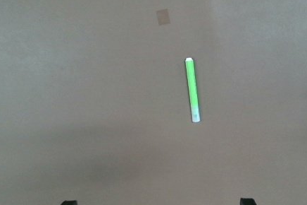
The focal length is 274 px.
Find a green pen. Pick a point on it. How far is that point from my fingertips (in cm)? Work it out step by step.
Where the fingertips would meet: pixel (160, 204), depth ≈ 16.4 cm
Green pen: pixel (192, 89), depth ≈ 56.7 cm
Ahead = object depth − fingertip depth = 56.7 − 16.4 = 40.3 cm
Right of the fingertips ≈ 4.1 cm
Down from the fingertips ≈ -8.5 cm
Straight-line distance = √(ahead² + right² + down²) = √(40.3² + 4.1² + (-8.5)²) = 41.4 cm
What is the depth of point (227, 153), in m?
0.582
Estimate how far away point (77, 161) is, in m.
0.593
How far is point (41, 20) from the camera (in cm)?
56.0
